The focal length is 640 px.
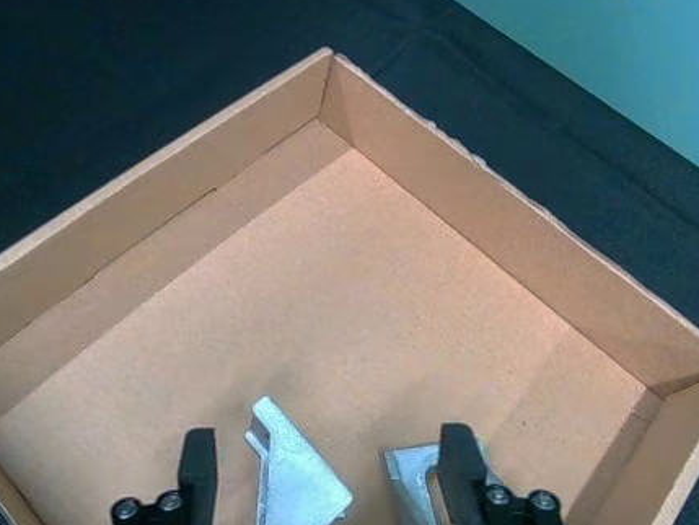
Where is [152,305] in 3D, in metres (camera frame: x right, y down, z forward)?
(-0.075, 0.016, 0.239)

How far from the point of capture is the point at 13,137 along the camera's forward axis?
26.4 cm

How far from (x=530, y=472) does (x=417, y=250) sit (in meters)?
0.10

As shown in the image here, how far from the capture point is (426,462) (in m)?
0.22

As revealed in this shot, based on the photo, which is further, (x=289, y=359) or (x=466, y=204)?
(x=466, y=204)

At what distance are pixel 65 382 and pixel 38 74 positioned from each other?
0.15 m

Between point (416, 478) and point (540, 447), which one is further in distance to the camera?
point (540, 447)

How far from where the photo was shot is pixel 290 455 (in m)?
0.19

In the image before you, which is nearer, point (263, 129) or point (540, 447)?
point (540, 447)

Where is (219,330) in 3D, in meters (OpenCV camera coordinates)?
(-0.049, 0.025, 0.240)

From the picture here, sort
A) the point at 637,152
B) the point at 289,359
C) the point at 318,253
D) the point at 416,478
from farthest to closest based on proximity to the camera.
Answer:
the point at 637,152 > the point at 318,253 > the point at 289,359 > the point at 416,478

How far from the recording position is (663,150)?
1.124ft

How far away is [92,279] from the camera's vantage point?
0.781ft

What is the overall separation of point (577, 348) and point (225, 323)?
0.14 metres

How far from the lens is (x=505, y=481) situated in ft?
0.78

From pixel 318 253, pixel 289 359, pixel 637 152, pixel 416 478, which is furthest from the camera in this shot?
pixel 637 152

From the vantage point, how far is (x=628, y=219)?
0.32 meters

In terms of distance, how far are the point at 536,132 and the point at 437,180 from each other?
8.3cm

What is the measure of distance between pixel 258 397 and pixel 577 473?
0.390 feet

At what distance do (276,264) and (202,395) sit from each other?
61 mm

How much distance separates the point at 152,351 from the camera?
230 mm

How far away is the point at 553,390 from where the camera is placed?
0.26 m

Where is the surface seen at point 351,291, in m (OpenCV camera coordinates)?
(0.000, 0.011, 0.261)
